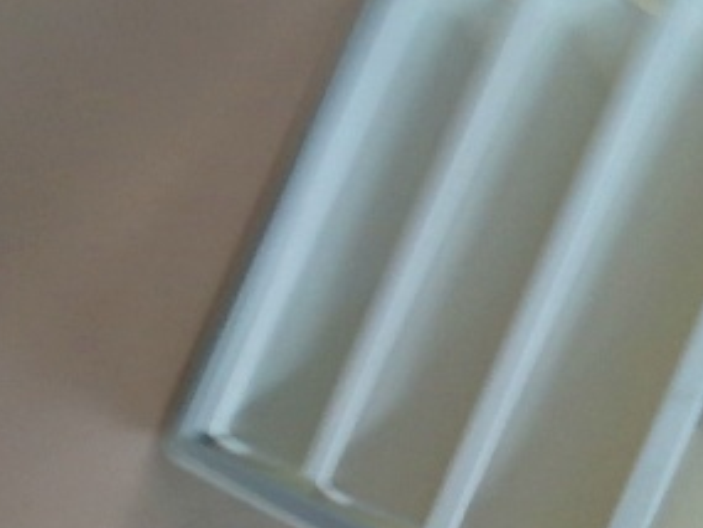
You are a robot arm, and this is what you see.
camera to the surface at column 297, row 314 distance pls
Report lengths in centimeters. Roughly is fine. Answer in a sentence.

I'd say 48 cm.

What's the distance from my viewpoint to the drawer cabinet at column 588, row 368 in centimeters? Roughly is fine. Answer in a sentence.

The depth is 39 cm.

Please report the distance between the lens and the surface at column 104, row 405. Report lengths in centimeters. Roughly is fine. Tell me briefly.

Roughly 43 cm.

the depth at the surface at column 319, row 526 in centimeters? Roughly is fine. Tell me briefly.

Estimated at 41 cm.

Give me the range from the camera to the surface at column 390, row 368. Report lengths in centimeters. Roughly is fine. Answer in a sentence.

The surface at column 390, row 368 sits about 43 cm away.

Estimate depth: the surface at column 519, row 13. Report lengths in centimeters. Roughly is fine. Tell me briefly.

Maybe 44 cm.

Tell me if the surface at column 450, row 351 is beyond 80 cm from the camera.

no

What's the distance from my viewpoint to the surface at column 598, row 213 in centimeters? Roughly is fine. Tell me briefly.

40 cm or so.

